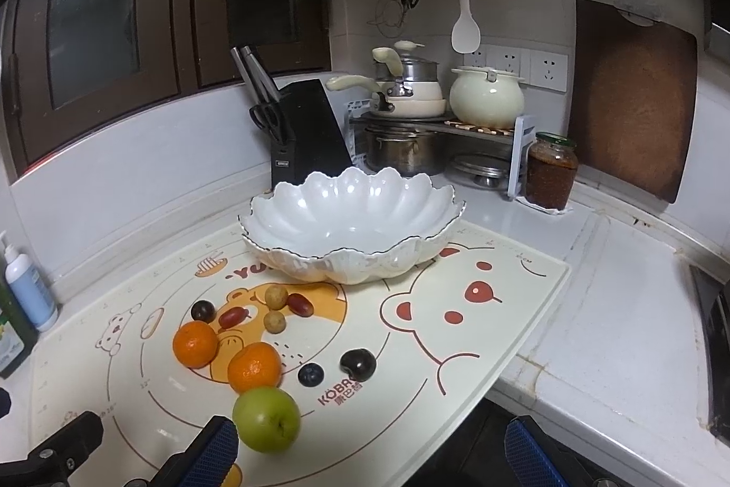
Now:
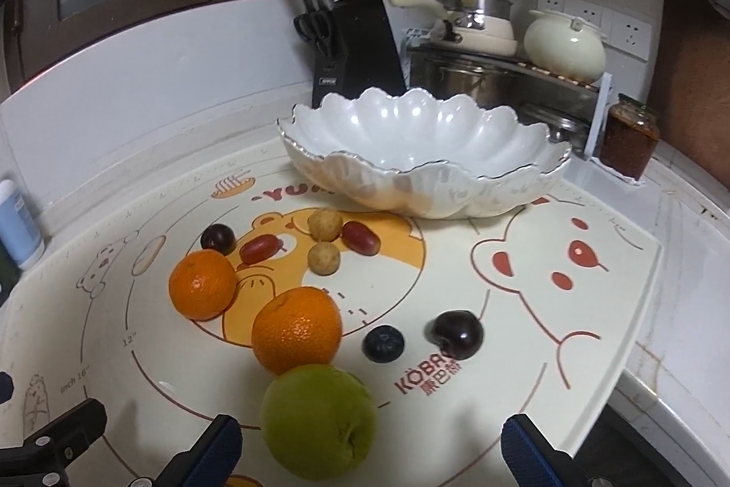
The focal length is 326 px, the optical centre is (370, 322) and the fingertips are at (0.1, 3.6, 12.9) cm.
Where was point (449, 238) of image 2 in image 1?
[366, 296]
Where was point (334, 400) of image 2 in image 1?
[271, 403]
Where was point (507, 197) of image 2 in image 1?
[404, 260]
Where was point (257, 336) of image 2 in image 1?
[230, 375]
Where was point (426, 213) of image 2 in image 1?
[346, 282]
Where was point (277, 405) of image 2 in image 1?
[240, 409]
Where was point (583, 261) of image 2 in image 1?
[478, 298]
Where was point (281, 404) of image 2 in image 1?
[242, 408]
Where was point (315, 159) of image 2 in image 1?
[264, 250]
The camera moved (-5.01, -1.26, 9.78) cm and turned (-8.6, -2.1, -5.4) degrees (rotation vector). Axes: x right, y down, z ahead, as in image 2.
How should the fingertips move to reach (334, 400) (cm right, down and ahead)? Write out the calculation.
In image 1: (271, 403)
Lens distortion: too large to triangulate
Estimated depth ≈ 11.6 cm
Right of the camera = (x − centre x) × depth / focal length = (334 − 370) × 11.6 / 326 = -1.3 cm
Down from the camera = (y − centre y) × depth / focal length = (400 − 322) × 11.6 / 326 = 2.8 cm
From the fingertips = (right, down, depth) − fingertips = (-1.3, 2.8, 11.6) − (0.1, 3.6, 12.9) = (-1.4, -0.8, -1.3) cm
Between the fingers? maybe
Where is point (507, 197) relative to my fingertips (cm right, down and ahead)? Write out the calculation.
In image 1: (404, 260)
Lens distortion: too large to triangulate
Estimated depth ≈ 20.5 cm
Right of the camera ≈ 9.7 cm
Down from the camera ≈ -9.0 cm
From the fingertips = (right, down, depth) − fingertips = (9.7, -9.0, 20.5) − (0.1, 3.6, 12.9) = (9.6, -12.6, 7.6) cm
Between the fingers? no
